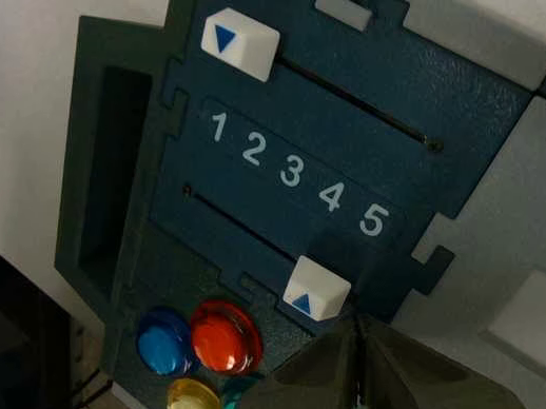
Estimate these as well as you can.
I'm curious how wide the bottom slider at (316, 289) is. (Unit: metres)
0.02 metres
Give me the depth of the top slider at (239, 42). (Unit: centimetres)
12 centimetres
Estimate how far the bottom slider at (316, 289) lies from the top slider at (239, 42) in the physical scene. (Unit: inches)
3 inches
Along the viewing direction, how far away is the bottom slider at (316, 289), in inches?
5 inches
